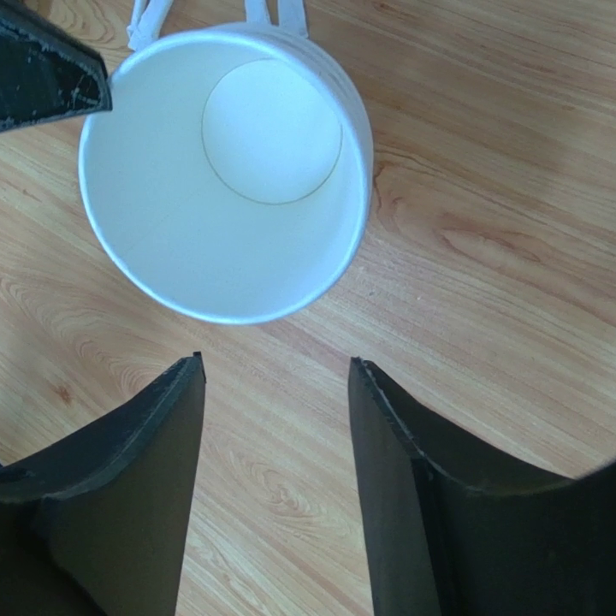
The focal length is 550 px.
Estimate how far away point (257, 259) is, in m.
0.199
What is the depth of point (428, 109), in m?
0.264
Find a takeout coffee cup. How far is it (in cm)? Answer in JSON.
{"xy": [228, 151], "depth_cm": 21.3}
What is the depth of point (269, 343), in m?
0.335
